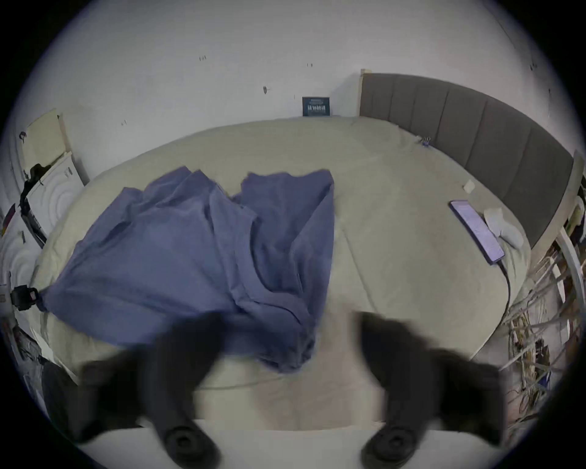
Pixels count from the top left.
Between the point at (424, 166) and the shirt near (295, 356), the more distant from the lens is the point at (424, 166).
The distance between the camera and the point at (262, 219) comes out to 26.1 cm.
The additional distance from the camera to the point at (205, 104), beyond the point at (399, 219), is 51.7 cm.
